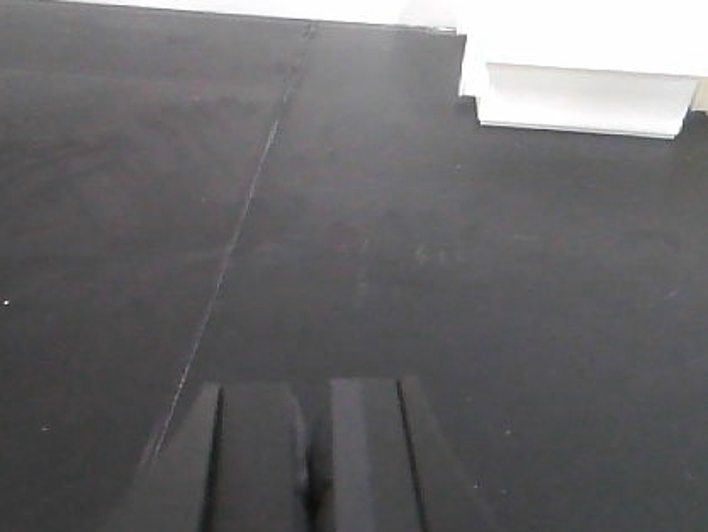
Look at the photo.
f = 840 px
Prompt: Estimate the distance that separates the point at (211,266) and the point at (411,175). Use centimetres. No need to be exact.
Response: 15 centimetres

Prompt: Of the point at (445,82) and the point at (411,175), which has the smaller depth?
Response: the point at (411,175)

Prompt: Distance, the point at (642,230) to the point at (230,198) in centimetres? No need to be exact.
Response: 23 centimetres

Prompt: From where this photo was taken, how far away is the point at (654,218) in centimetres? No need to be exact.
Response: 48 centimetres

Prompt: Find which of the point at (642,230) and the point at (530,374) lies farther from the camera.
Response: the point at (642,230)

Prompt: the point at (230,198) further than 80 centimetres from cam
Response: no

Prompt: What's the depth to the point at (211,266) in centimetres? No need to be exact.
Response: 42 centimetres

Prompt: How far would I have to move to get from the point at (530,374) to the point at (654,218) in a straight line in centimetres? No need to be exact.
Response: 17 centimetres

